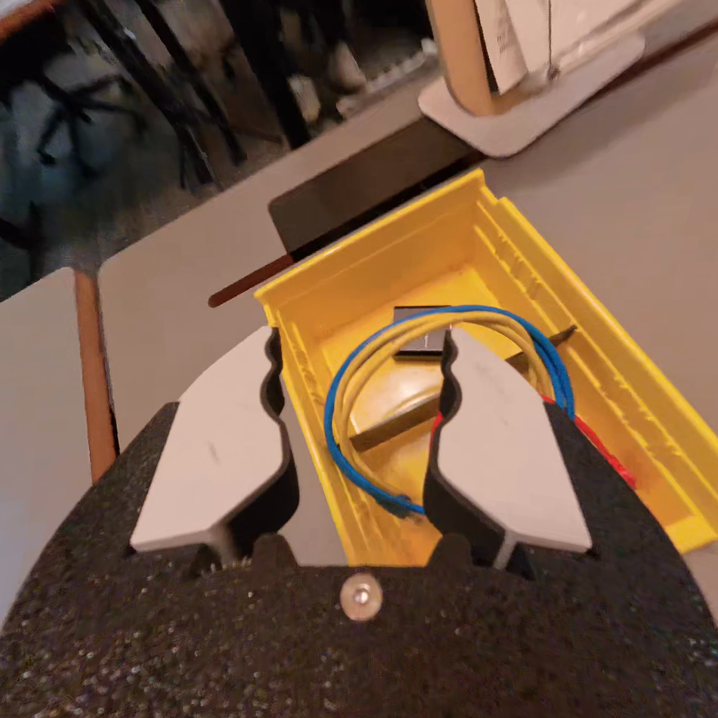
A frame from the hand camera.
Question: Does the spot at column 131, row 249 fall at a range of less than 32 centimetres from the camera? Yes or no?
Answer: no

Question: Tell me how far into the scene the spot at column 655, row 110 sits, measured from the camera. In cm, please. Answer in a sentence.
Answer: The estimated depth of the spot at column 655, row 110 from the camera is 36.6 centimetres.

Question: distance camera the spot at column 175, row 180
In cm, please. Answer in a sentence.
Answer: The distance between the lens and the spot at column 175, row 180 is 170.0 centimetres.

Question: Quick one: depth of the spot at column 626, row 222? In cm, please. Answer in a sentence.
Answer: From the lens, the spot at column 626, row 222 is about 33.5 centimetres away.

Question: Can you tell how much farther the camera is from the spot at column 24, row 256 than from the spot at column 449, row 446? In cm, please. Answer in a sentence.
Answer: Relative to the spot at column 449, row 446, the spot at column 24, row 256 is further back by 175.6 centimetres.

Question: Let me check the distance from the spot at column 131, row 249 to the spot at column 626, row 222. In cm, please. Answer in a sentence.
Answer: The 3D distance between the spot at column 131, row 249 and the spot at column 626, row 222 comes to 62.1 centimetres.

